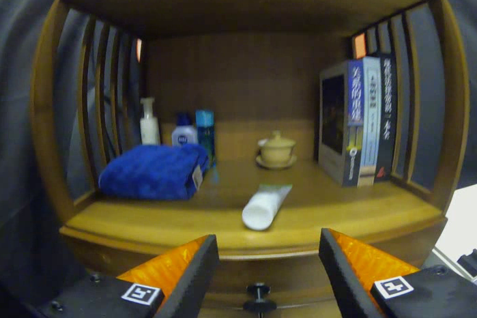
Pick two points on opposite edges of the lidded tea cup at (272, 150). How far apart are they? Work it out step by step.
Physical span ≈ 8.1 cm
Endpoints: (257, 150), (295, 150)
Apparent span = 295 - 257 = 38 px
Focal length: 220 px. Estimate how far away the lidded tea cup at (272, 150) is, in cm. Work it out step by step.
Depth = focal length × physical span / apparent span = 220 × 8.1 / 38 = 46.9 cm
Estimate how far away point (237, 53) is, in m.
0.51
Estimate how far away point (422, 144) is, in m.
0.31
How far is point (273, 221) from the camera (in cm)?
26.9
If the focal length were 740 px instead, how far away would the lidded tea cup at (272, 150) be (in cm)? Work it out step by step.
Depth = focal length × physical span / apparent span = 740 × 8.1 / 38 = 157.7 cm
